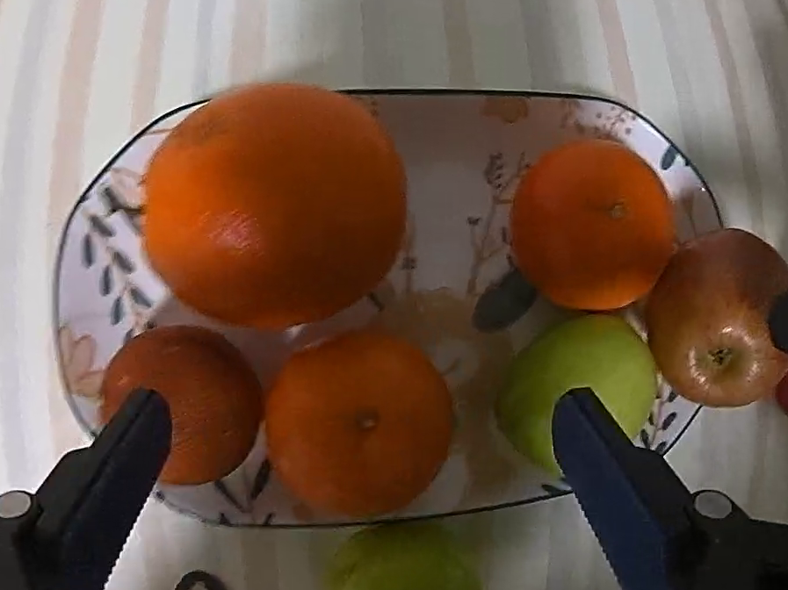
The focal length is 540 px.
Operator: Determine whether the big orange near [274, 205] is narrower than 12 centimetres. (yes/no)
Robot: Yes.
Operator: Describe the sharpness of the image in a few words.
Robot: Slightly soft and blurry
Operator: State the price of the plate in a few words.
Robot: Can't tell from the photo
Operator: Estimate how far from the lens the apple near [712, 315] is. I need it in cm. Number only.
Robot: 14.5
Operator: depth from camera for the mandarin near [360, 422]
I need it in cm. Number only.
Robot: 15.0
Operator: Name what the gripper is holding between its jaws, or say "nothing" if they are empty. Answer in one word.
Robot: Nothing
